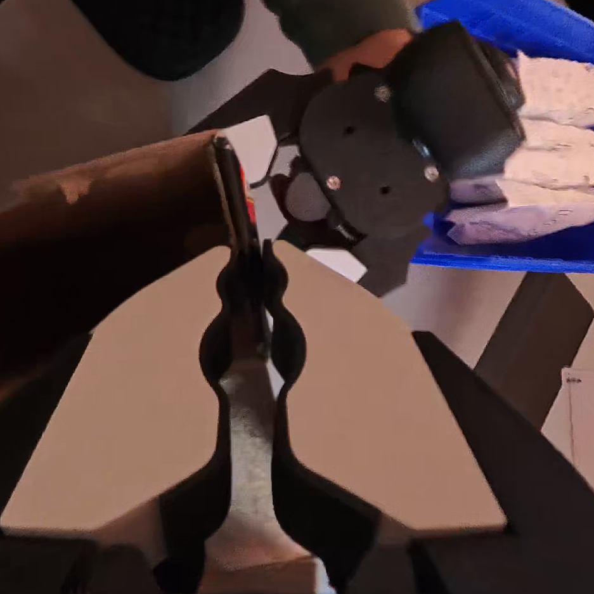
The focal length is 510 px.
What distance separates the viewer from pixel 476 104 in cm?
14.3

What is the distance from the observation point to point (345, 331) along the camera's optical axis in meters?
0.098

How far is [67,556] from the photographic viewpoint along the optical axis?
0.059m

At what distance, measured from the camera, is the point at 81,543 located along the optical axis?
0.200 ft

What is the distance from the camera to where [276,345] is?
0.105 m

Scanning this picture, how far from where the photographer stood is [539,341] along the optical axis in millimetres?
647

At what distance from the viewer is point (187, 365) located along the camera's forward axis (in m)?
0.087

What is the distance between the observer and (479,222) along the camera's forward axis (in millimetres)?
485

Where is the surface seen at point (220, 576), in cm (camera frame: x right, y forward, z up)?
(-2.3, 14.8, -8.1)

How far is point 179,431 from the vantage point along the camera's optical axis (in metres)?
0.075
